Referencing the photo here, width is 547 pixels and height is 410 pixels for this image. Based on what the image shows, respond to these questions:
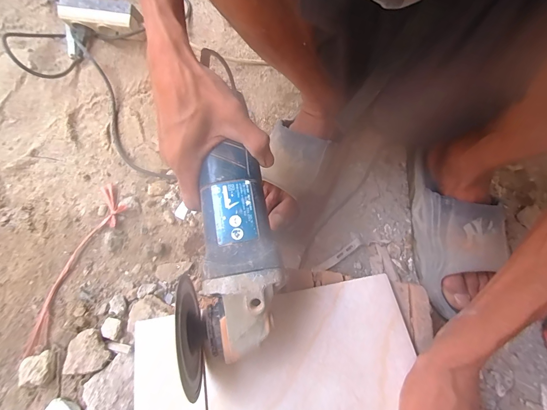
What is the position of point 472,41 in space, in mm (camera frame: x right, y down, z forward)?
(153, -126, 225)

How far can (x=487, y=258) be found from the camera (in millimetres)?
368

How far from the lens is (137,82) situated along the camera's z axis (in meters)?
0.542

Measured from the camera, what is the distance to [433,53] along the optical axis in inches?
10.02

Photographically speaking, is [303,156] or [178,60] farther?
[303,156]

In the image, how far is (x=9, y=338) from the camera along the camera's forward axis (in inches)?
14.56

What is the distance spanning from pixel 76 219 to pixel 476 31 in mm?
530

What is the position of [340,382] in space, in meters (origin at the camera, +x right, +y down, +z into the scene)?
(0.065, 0.171, 0.281)

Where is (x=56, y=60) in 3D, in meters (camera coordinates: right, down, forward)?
(-0.409, -0.272, 0.551)

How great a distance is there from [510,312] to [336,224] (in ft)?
0.782

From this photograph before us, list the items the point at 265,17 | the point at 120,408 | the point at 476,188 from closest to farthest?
the point at 265,17 < the point at 120,408 < the point at 476,188

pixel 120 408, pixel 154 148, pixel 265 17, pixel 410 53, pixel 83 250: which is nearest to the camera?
pixel 265 17

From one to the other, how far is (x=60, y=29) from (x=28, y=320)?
21.73 inches

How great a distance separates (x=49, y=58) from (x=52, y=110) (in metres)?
0.120

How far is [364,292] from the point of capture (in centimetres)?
32.3

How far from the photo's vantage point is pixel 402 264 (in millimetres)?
425

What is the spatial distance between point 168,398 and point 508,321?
30.4cm

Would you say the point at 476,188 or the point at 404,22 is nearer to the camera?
the point at 404,22

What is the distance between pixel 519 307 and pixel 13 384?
0.542 meters

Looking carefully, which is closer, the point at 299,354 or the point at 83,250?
the point at 299,354

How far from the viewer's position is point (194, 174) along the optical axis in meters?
0.272

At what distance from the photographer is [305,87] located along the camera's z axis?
35.0 centimetres

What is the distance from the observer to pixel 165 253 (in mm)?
433
